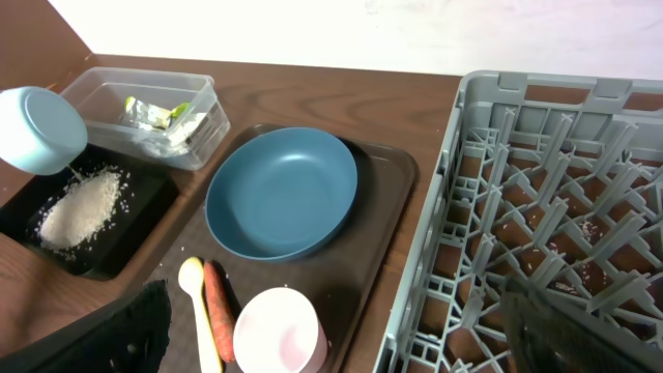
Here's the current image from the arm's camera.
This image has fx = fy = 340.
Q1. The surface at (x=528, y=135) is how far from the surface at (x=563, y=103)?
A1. 52 mm

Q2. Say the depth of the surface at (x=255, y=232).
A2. 450 mm

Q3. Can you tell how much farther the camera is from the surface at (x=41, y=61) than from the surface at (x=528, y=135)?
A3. 404 mm

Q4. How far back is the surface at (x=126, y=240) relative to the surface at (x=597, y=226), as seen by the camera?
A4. 114 mm

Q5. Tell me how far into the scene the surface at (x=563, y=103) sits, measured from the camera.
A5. 394 mm

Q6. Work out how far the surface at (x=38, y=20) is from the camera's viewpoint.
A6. 810 mm

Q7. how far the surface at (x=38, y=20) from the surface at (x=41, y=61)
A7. 95 mm

